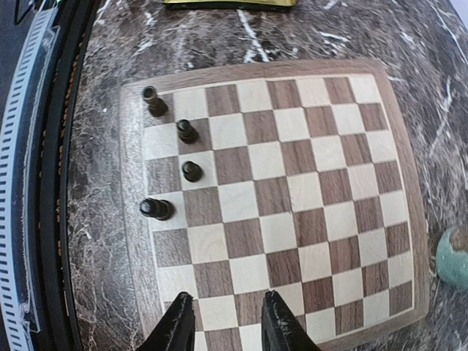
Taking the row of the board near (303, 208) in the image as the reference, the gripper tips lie below it.
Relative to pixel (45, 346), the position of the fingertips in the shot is higher.
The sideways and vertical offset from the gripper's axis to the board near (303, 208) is 6.3 cm to the right and 2.5 cm down.
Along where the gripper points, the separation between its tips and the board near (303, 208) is 11.0 cm.
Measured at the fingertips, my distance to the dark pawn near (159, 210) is 9.3 cm.
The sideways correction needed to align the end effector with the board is 6.3 cm to the right.
